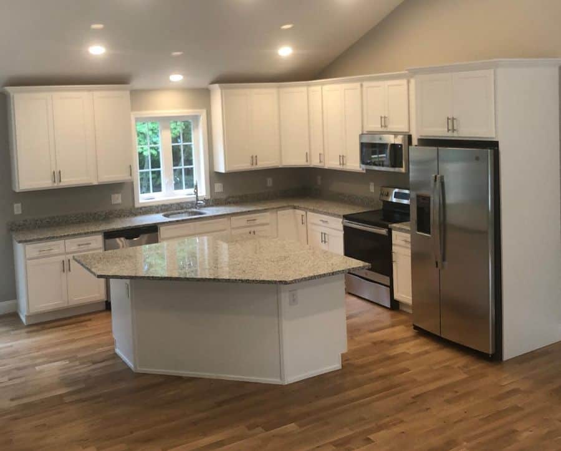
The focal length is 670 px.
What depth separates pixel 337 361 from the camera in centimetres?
518

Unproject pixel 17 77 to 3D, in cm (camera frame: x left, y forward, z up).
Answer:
(255, 647, 144)

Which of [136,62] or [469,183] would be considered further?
[136,62]

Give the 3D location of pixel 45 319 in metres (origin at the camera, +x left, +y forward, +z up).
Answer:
(2.40, 6.80, -0.96)

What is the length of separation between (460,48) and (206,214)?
3.22 meters

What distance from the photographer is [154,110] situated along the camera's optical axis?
25.0 feet

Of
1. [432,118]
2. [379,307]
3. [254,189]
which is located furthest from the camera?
[254,189]

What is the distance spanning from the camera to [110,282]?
18.4 ft

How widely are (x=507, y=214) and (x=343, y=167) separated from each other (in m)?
2.64

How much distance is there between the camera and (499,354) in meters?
5.24

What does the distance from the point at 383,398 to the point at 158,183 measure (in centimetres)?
431

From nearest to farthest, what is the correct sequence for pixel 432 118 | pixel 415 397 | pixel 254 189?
pixel 415 397 < pixel 432 118 < pixel 254 189

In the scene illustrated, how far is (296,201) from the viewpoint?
27.2 feet

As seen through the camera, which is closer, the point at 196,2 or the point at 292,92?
the point at 196,2

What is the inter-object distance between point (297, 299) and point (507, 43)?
9.79 ft

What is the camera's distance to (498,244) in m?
5.12

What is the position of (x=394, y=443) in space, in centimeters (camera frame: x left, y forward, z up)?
(-69, 404, -132)

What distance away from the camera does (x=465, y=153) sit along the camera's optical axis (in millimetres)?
5121

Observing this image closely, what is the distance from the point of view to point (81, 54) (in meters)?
6.34

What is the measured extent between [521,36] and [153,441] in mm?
4363

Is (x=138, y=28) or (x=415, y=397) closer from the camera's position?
(x=415, y=397)

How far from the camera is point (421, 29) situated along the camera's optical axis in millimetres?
6688

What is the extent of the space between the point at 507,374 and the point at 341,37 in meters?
4.06
